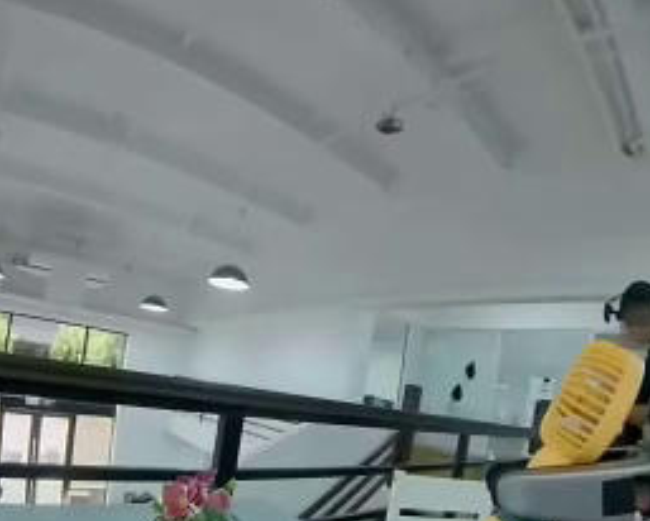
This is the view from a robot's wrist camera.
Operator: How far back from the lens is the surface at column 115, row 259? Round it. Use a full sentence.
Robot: The image puts the surface at column 115, row 259 at a depth of 20 feet.
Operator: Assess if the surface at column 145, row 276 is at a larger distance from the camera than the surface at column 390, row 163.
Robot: yes
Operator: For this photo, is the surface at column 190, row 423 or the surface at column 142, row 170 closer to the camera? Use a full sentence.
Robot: When the surface at column 190, row 423 and the surface at column 142, row 170 are compared by distance to the camera, the closer is the surface at column 142, row 170.
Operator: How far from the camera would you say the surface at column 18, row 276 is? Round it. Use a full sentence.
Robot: The distance between the lens and the surface at column 18, row 276 is 17 feet.
